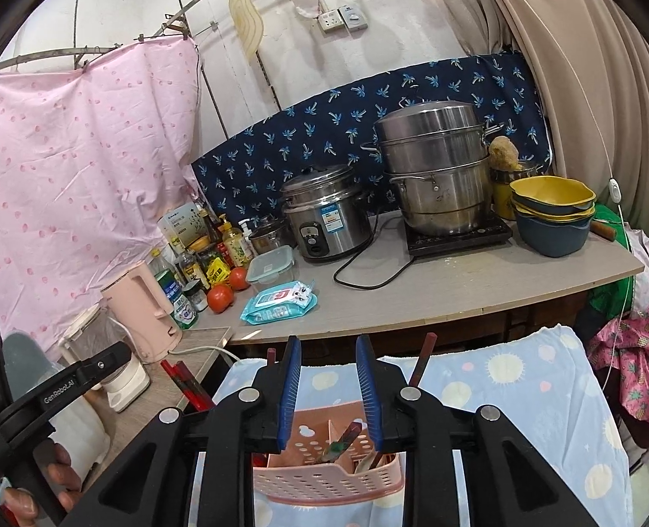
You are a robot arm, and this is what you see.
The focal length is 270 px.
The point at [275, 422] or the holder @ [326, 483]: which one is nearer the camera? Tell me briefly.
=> I'd say the point at [275, 422].
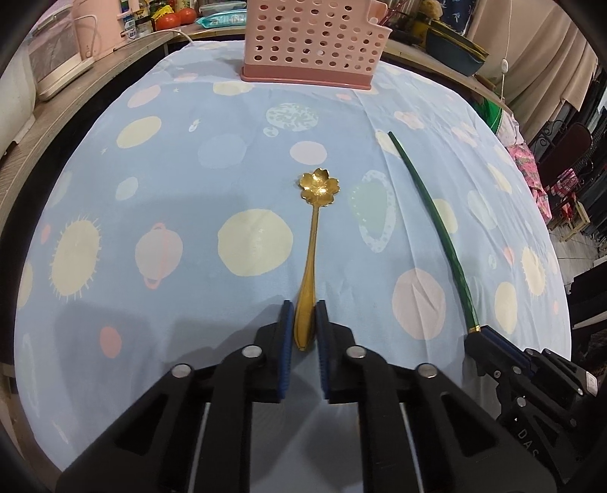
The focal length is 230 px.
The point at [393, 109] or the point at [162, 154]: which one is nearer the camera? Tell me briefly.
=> I'd say the point at [162, 154].
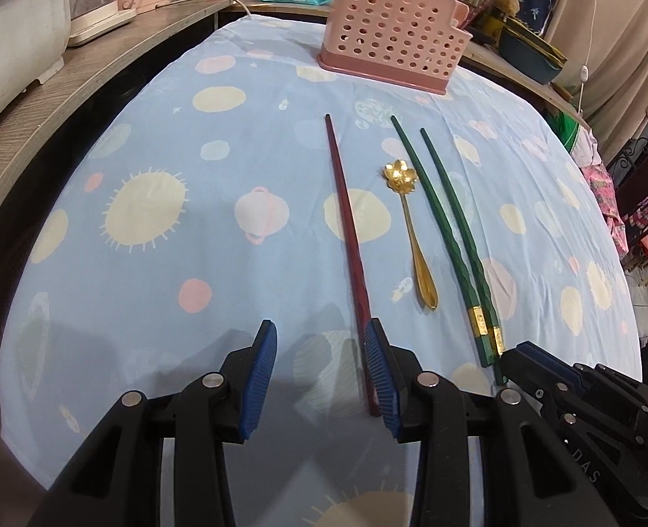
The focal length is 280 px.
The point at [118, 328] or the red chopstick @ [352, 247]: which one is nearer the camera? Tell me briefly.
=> I'd say the point at [118, 328].
